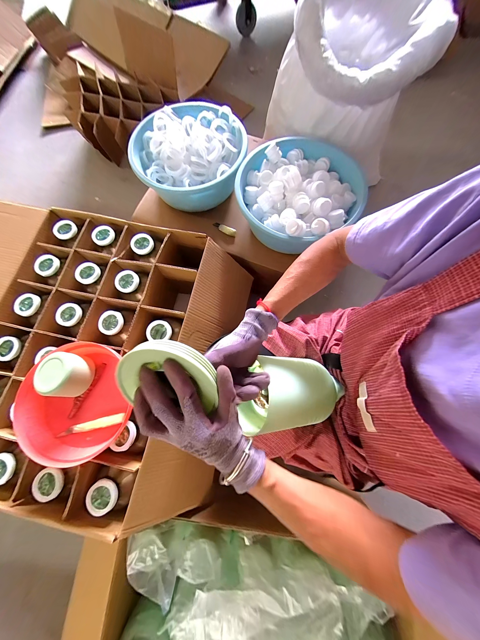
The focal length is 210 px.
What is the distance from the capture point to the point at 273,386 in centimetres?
32.4

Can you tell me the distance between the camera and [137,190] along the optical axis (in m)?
1.257

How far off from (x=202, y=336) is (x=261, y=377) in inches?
11.68

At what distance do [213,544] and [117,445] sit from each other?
0.351 meters

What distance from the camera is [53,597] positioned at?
68.0 centimetres

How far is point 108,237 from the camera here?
0.585m

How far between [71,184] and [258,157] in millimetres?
1234

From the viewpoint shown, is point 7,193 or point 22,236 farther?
point 7,193

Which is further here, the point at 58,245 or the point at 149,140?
the point at 149,140

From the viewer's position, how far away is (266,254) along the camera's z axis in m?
0.723

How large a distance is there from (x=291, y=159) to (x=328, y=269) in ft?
2.037

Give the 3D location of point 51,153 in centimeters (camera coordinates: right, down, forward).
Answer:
(-125.5, -110.6, 136.6)

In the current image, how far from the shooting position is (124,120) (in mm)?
1148

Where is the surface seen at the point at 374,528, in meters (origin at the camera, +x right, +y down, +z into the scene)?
(0.164, 0.254, 0.250)

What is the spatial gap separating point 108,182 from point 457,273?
64.74 inches

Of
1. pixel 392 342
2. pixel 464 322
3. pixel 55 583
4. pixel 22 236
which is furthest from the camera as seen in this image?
pixel 55 583

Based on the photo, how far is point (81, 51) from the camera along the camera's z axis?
1565mm

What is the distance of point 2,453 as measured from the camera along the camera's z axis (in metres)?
0.444

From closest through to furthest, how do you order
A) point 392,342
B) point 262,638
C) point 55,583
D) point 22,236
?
point 392,342
point 262,638
point 22,236
point 55,583

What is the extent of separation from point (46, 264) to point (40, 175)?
1285 mm

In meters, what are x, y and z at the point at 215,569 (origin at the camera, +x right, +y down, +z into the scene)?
(-0.056, 0.576, 0.473)

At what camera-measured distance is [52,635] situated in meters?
0.641
